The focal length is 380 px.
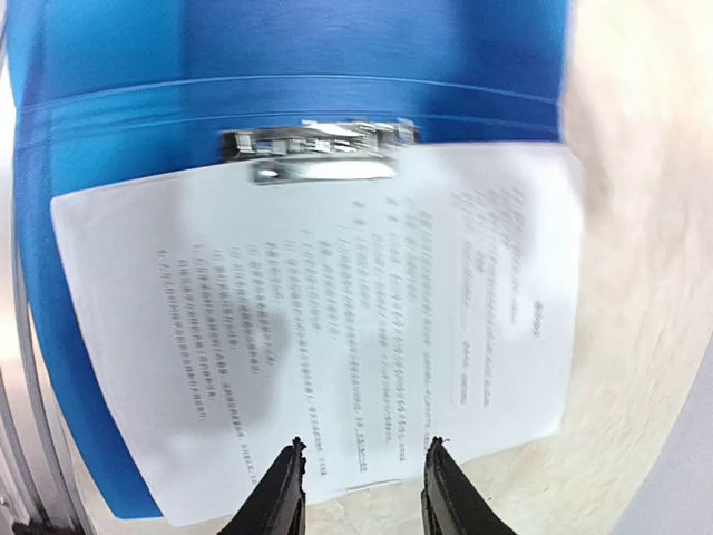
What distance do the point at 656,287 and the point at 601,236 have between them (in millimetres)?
120

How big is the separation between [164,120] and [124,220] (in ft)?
0.164

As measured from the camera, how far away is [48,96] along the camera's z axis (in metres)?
0.128

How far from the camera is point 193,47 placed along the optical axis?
144 millimetres

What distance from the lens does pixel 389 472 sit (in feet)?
0.771

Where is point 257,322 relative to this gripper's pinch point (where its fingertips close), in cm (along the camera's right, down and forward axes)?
(-5.1, -2.5, 9.1)

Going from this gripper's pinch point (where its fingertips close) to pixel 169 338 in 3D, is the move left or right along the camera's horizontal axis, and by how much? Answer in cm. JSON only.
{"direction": "left", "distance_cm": 9.6}

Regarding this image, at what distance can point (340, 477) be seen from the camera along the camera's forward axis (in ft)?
0.734

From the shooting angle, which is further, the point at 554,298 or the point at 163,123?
the point at 554,298

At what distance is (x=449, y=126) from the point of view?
0.189m

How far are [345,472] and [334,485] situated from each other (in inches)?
0.56

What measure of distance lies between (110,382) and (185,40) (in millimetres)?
180

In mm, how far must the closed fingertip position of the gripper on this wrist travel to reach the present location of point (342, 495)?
179

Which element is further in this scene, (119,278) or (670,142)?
(670,142)

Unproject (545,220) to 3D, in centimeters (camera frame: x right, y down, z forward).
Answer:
(11.8, -2.9, 21.9)

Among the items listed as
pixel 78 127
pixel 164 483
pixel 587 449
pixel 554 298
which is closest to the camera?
pixel 78 127

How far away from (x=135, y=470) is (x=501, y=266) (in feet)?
0.858

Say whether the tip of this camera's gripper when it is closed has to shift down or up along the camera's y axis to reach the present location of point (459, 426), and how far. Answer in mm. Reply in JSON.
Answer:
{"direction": "down", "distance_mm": 58}

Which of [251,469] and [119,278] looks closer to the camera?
[119,278]

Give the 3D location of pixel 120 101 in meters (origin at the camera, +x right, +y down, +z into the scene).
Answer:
(-0.110, -0.076, 0.141)

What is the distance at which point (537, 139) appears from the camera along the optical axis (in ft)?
0.678

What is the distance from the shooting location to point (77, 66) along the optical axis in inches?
5.08

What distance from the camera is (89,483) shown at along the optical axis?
0.181m

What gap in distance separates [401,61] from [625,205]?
0.209 meters

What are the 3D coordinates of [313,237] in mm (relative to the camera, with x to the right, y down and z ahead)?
(-21, -14, 182)

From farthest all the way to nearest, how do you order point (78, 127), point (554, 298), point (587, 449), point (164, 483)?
1. point (587, 449)
2. point (554, 298)
3. point (164, 483)
4. point (78, 127)

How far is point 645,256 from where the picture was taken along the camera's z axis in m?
0.268
